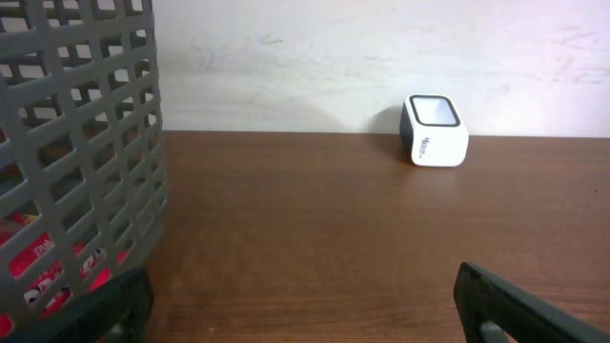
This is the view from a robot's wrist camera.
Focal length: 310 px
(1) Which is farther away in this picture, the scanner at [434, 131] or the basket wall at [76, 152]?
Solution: the scanner
